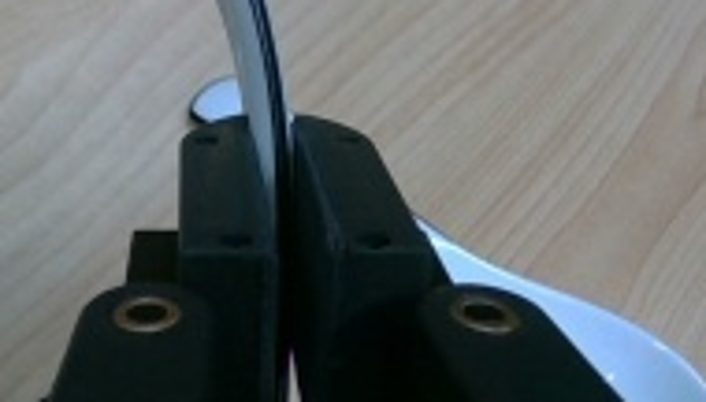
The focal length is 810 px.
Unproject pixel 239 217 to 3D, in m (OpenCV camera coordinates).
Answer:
(-0.012, 0.002, 0.087)

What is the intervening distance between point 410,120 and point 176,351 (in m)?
0.155

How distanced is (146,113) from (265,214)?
11.3 centimetres

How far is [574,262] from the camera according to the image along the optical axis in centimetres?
21.3

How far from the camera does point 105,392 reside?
6.2cm

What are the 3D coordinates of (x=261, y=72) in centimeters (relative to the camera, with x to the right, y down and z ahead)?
(-1.2, -1.7, 10.3)

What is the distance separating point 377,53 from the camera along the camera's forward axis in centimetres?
22.2

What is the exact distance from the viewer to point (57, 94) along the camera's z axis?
18.6 cm

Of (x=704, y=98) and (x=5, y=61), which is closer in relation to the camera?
(x=5, y=61)

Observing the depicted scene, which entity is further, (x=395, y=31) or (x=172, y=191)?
(x=395, y=31)

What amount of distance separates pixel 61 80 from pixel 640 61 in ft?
0.539

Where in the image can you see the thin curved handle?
(247, 24)

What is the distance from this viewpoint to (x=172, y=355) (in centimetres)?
6.7

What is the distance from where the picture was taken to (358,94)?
0.704 feet

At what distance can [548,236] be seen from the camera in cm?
21.4

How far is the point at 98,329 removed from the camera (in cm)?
6.9

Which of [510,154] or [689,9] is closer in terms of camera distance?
[510,154]
